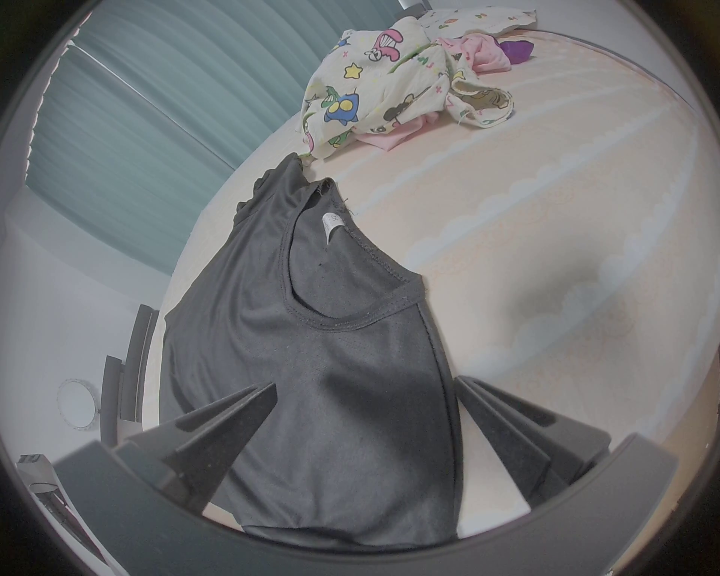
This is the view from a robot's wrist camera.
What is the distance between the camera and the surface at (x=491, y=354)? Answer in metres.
0.079 m
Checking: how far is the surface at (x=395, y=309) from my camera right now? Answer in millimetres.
111 mm
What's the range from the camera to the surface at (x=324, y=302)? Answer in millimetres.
140 mm
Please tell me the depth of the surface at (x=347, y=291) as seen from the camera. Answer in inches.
5.3 in
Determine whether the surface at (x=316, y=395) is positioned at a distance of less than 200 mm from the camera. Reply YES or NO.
YES
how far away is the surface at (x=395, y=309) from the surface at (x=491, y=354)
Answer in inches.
2.2 in
